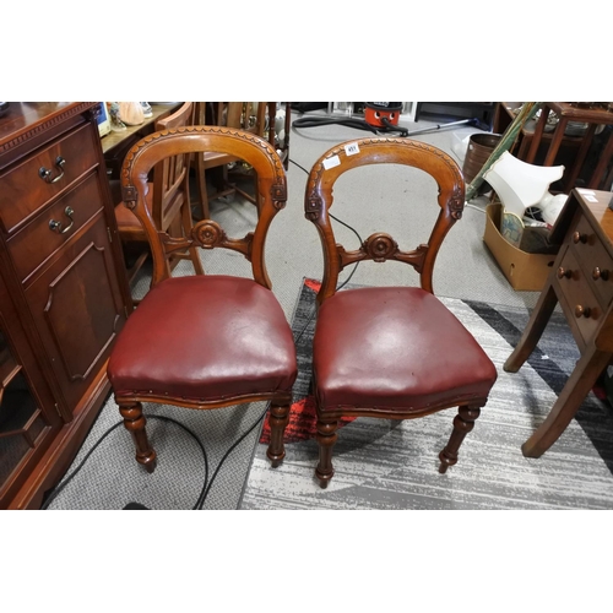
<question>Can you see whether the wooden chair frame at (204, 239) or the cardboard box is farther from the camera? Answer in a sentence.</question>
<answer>In this photo, of the wooden chair frame at (204, 239) and the cardboard box, the more distant one is the cardboard box.</answer>
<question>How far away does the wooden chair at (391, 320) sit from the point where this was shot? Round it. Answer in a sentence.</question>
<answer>The depth of the wooden chair at (391, 320) is 1.4 meters.</answer>
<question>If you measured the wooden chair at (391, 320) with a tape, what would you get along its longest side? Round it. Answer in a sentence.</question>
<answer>Judging from the image, the wooden chair at (391, 320) is about 0.8 meters long.</answer>
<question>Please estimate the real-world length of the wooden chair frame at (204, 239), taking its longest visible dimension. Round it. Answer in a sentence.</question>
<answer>The maximum extent of the wooden chair frame at (204, 239) is roughly 0.9 meters.</answer>
